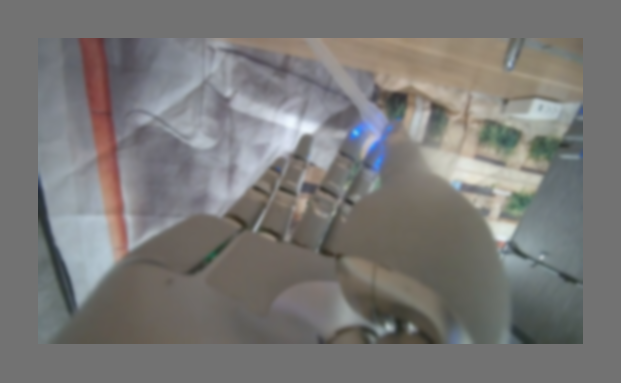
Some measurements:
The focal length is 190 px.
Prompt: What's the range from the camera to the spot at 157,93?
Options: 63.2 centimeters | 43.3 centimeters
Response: 43.3 centimeters

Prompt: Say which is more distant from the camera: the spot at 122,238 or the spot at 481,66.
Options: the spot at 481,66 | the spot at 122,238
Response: the spot at 122,238

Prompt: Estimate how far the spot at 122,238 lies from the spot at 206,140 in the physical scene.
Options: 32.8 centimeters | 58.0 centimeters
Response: 32.8 centimeters

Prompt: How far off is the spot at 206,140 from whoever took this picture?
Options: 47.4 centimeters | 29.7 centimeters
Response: 47.4 centimeters

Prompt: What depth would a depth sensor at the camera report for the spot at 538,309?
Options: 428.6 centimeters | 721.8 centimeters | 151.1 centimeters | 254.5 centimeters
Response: 151.1 centimeters

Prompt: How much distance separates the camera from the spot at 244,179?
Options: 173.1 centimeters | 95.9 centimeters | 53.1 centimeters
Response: 53.1 centimeters

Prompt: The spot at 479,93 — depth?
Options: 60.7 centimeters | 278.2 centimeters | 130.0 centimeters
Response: 60.7 centimeters

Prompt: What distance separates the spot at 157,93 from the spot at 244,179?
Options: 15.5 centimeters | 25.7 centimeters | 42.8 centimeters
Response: 25.7 centimeters

